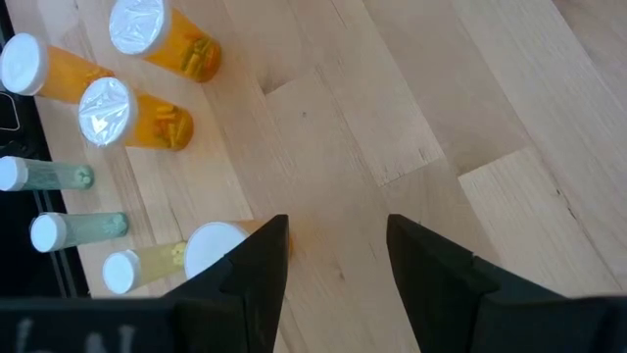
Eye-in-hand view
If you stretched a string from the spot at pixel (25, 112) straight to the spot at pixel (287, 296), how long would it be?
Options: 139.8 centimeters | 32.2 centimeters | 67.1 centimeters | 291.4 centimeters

32.2 centimeters

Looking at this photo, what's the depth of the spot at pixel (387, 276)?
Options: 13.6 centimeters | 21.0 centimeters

21.0 centimeters

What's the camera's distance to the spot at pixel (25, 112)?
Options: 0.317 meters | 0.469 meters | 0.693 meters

0.317 meters

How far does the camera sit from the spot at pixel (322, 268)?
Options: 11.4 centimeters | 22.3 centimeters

22.3 centimeters

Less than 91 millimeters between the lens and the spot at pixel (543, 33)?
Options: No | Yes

No

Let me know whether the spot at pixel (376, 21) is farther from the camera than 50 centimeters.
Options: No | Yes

No

